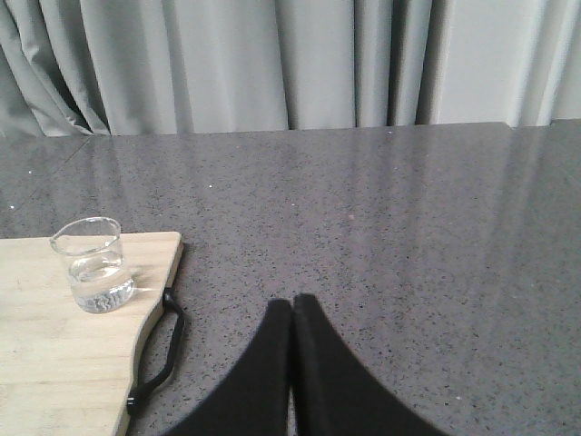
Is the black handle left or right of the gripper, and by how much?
Just about 0.100 meters left.

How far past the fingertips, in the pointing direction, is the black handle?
About 0.132 meters along the axis.

